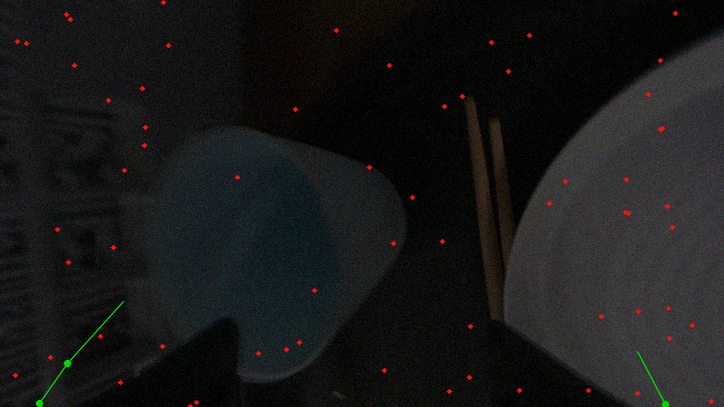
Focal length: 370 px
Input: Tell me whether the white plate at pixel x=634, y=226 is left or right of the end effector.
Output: right
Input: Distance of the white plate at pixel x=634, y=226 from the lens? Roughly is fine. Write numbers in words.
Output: five inches
